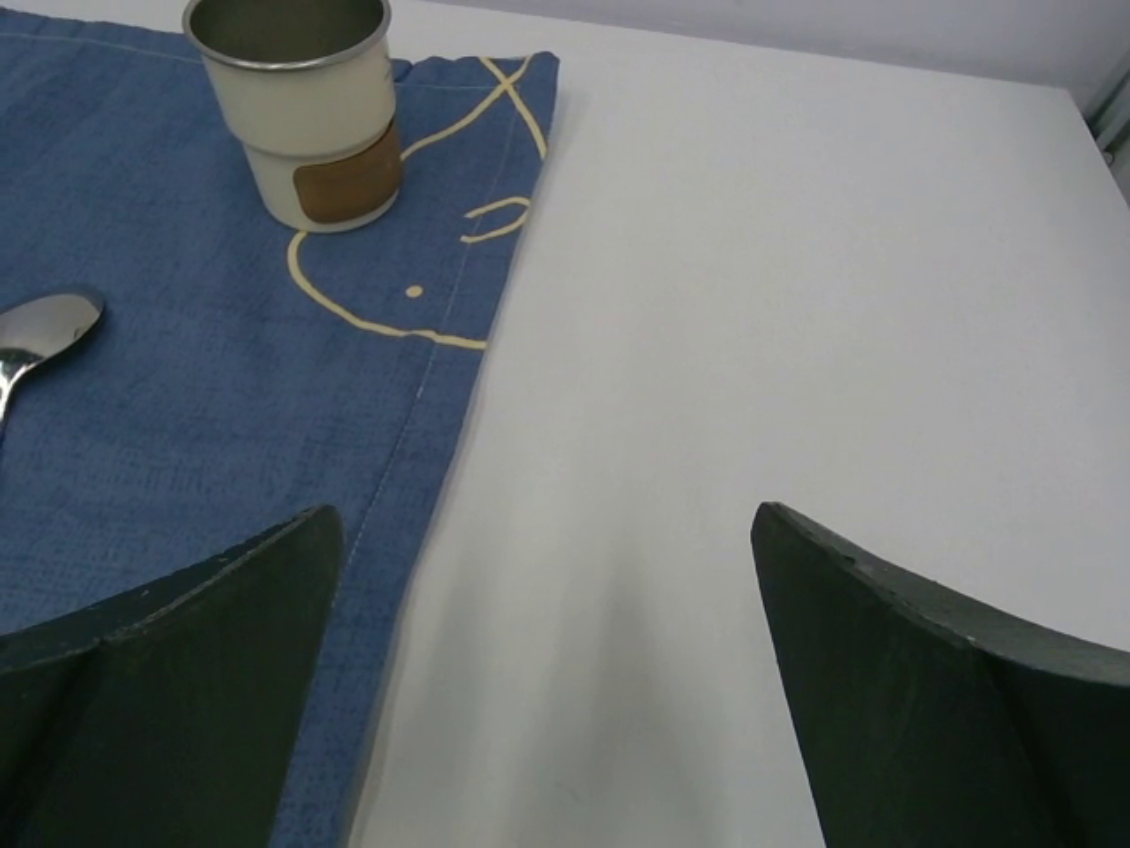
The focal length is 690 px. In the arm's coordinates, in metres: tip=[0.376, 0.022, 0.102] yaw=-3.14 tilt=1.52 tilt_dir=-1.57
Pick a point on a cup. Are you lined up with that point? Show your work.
Cup: pixel (301, 69)
Spot straight below the gripper: (534, 657)
Error right in the picture ≈ -0.092 m
Error up in the picture ≈ 0.181 m
Picture right, in the arm's axes = (cos(yaw), sin(yaw)) = (cos(-3.14), sin(-3.14)) = (-1.000, -0.002)
Picture up, in the arm's axes = (-sin(yaw), cos(yaw)) = (0.002, -1.000)
Move = error right × picture right + error up × picture up = -0.092 × (-1.000, -0.002) + 0.181 × (0.002, -1.000) = (0.092, -0.181) m
Goal = tip + move = (0.376, 0.022) + (0.092, -0.181) = (0.468, -0.159) m
Length of the move = √(0.092² + (-0.181)²) = 0.203 m
Lined up (within 0.02 m)? 0.203 ≥ 0.02, so no
